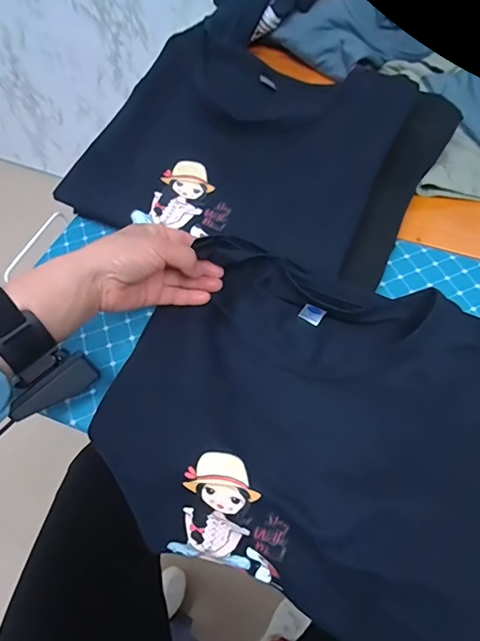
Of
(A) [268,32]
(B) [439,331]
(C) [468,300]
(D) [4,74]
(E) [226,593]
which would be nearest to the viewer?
(B) [439,331]

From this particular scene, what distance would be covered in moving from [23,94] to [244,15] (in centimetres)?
116.0

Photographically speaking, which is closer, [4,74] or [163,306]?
[163,306]

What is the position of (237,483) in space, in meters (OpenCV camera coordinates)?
(-0.002, 0.118, 0.315)

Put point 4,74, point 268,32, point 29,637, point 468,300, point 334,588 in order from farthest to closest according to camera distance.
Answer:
point 4,74, point 268,32, point 29,637, point 468,300, point 334,588

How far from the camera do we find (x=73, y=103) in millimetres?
1385

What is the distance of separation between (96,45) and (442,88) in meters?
0.978

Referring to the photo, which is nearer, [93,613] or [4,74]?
[93,613]

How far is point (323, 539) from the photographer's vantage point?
30.1cm

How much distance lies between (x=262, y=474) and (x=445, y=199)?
0.371 meters

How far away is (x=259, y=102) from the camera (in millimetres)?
516

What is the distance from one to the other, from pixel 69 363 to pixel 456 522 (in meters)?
0.303

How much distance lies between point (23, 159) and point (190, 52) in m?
1.505

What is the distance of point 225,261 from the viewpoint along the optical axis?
398 mm

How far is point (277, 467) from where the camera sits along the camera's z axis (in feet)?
1.059

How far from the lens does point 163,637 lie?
1.668 feet

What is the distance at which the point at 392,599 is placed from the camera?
284 mm

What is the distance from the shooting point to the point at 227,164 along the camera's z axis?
476 mm

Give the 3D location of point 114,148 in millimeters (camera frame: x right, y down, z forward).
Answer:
(-137, -189, 478)

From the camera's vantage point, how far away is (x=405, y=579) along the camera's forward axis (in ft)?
0.937

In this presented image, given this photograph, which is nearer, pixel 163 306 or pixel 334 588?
pixel 334 588

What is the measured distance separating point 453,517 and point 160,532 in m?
0.212

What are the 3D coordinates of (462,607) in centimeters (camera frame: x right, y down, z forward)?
(14.1, 18.2, 27.6)
